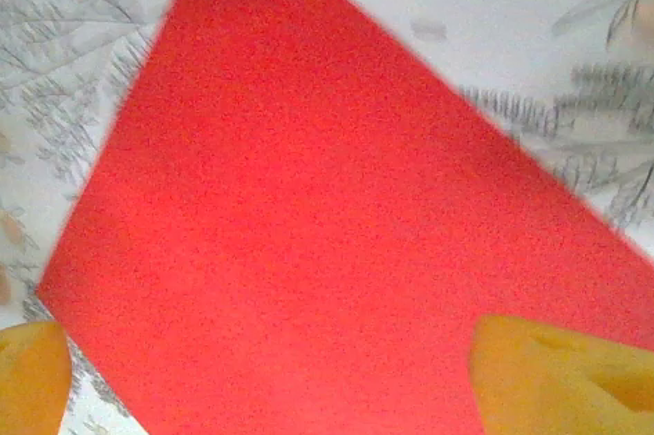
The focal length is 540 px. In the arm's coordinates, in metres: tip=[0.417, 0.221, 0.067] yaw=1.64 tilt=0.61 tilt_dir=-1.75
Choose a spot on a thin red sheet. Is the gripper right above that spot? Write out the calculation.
Thin red sheet: pixel (302, 221)
Where the gripper would land: (387, 225)
Error right in the image ≈ -0.024 m
Error up in the image ≈ -0.005 m
Image right, in the arm's axes = (cos(yaw), sin(yaw)) = (cos(1.64), sin(1.64)) = (-0.069, 0.998)
Image up, in the arm's axes = (-sin(yaw), cos(yaw)) = (-0.998, -0.069)
Move = error right · image right + error up · image up = -0.024 · (-0.069, 0.998) + (-0.005) · (-0.998, -0.069) = (0.007, -0.024) m
Target = tip + move = (0.417, 0.221) + (0.007, -0.024) = (0.424, 0.197) m
Distance to move = √(0.007² + (-0.024)²) = 0.025 m
Lined up (within 0.02 m)? 0.025 ≥ 0.02, so no
